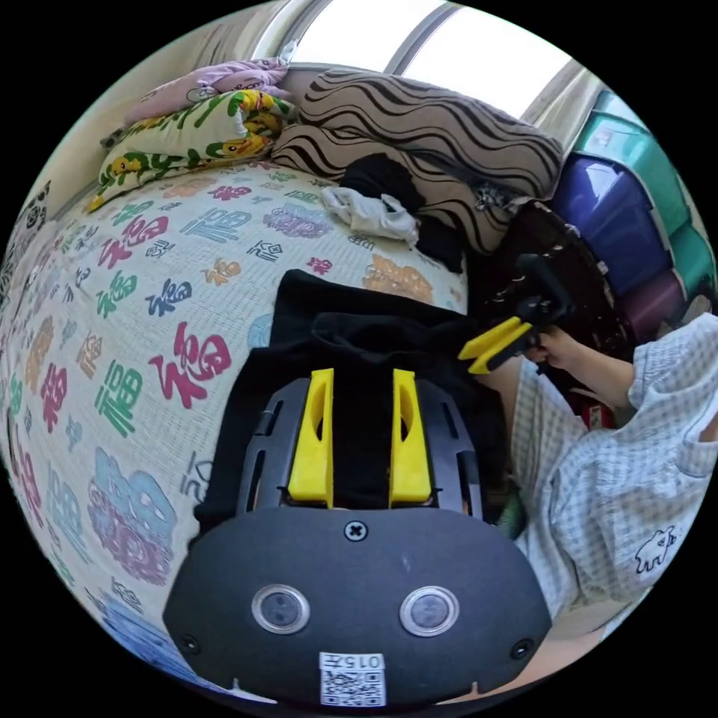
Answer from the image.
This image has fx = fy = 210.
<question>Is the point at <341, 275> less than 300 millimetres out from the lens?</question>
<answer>Nope</answer>
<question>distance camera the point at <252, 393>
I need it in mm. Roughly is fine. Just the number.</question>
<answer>322</answer>
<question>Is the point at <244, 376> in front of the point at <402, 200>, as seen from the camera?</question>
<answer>Yep</answer>
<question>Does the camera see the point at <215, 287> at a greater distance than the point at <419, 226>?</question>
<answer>Nope</answer>
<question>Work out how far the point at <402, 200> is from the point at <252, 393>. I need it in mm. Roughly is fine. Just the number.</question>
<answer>916</answer>
